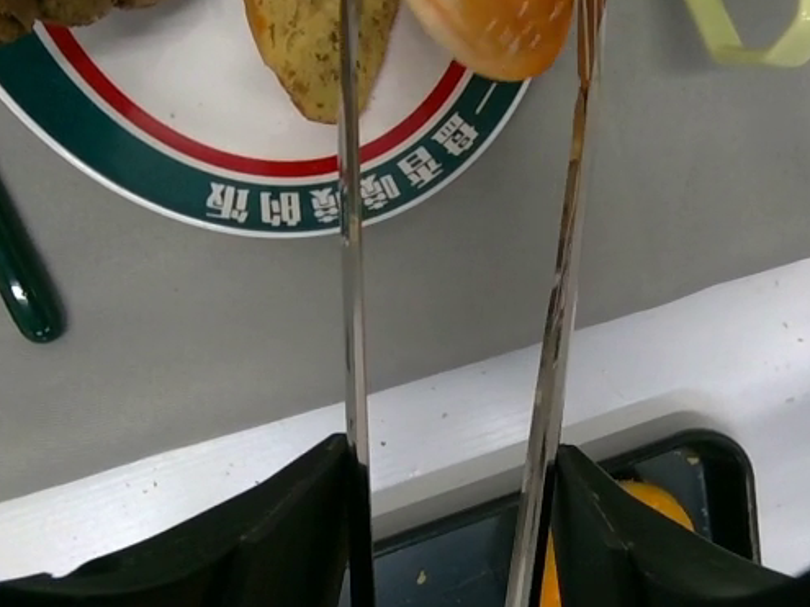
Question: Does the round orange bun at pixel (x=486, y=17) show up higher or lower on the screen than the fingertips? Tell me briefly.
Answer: The round orange bun at pixel (x=486, y=17) is higher in the picture.

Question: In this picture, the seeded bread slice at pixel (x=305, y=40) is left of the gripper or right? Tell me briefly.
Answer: It's left for the seeded bread slice at pixel (x=305, y=40).

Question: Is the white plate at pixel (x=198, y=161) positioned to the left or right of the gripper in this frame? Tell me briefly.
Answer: It's left for the white plate at pixel (x=198, y=161).

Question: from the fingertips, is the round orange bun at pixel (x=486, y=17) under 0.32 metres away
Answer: Yes

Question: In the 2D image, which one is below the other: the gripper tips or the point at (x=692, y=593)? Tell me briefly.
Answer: The point at (x=692, y=593) appears below the gripper tips in the 2D image.

